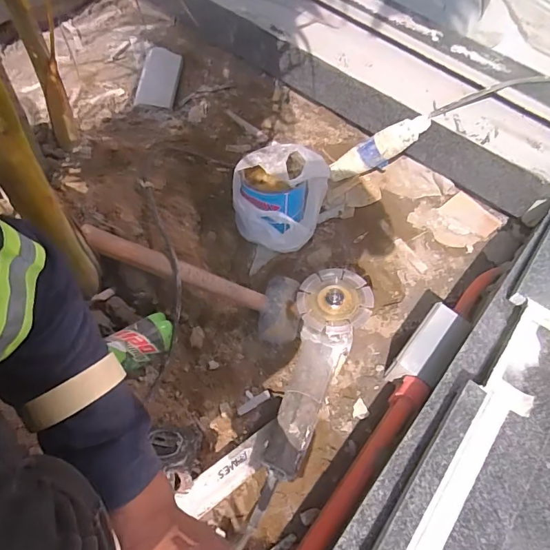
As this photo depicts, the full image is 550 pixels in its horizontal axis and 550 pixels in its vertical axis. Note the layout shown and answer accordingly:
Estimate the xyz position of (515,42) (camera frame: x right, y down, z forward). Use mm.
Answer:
(531, -513, 935)

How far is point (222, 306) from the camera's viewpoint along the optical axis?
675mm

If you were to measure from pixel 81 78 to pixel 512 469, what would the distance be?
1.102 metres

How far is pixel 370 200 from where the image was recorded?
0.824 metres

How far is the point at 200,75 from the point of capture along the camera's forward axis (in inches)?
38.50

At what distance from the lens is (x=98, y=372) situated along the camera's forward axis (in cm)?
34.4

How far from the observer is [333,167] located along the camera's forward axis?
2.660ft

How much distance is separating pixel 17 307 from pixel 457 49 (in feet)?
2.630

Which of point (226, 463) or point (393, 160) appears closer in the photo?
point (226, 463)

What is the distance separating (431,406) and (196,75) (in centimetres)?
86.9

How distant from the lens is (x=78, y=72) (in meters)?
0.992

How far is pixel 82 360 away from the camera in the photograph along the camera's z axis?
0.337 meters

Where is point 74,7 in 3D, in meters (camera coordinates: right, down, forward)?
(-0.521, -0.695, 1.100)

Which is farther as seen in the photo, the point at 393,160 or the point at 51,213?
the point at 393,160

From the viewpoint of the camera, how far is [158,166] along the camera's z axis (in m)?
0.684

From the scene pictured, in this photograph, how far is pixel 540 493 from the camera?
426 mm

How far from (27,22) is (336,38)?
555 millimetres

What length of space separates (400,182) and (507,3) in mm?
452

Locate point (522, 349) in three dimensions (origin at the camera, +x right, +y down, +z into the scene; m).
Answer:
(0.280, 0.084, 0.480)

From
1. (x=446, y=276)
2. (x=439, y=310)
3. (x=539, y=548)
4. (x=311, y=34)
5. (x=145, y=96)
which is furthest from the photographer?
(x=145, y=96)

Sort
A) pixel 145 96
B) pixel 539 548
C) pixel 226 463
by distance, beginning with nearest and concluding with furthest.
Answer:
pixel 539 548 < pixel 226 463 < pixel 145 96

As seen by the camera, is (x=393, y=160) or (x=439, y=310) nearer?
(x=439, y=310)

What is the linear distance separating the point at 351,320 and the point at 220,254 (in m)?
0.243
